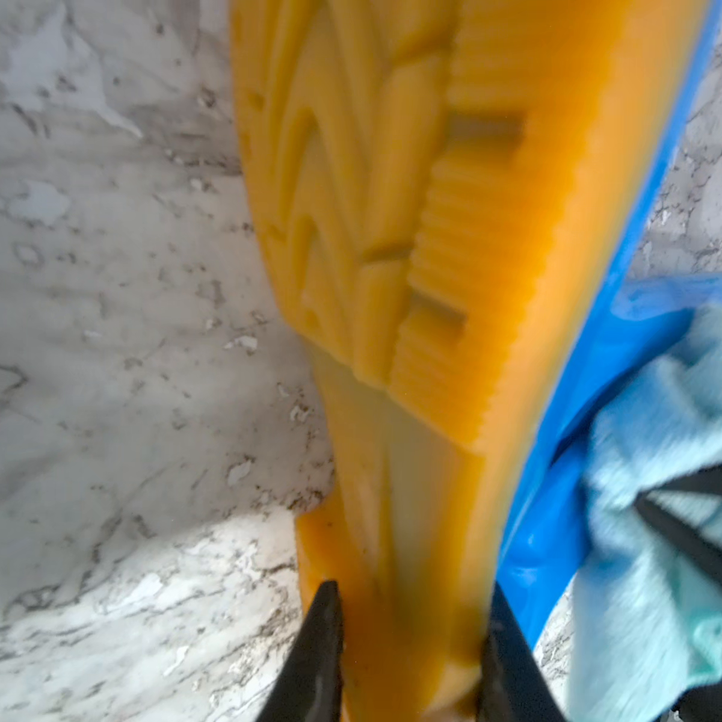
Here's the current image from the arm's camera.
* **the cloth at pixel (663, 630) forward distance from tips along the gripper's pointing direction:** 3.8 centimeters
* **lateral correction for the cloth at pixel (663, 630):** right
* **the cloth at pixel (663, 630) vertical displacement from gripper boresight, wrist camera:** 7.4 centimeters down
